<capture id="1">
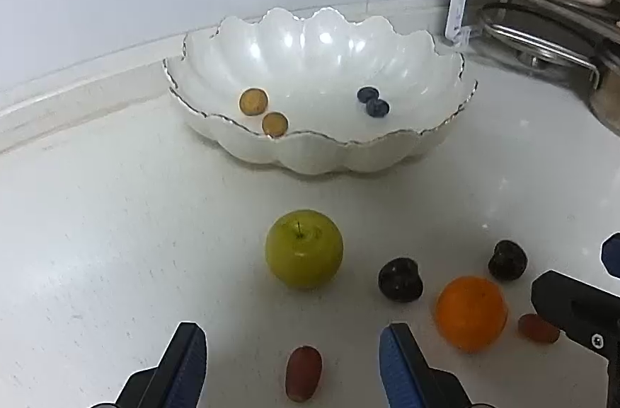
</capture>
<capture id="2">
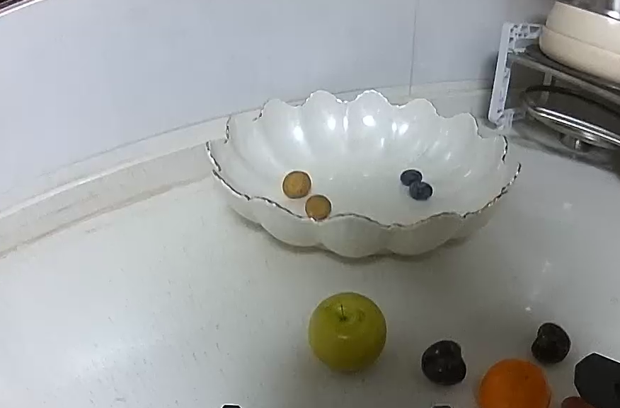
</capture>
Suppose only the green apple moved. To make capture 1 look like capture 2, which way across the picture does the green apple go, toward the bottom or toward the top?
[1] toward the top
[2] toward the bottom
[2]

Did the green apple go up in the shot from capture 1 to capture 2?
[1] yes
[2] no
[2]

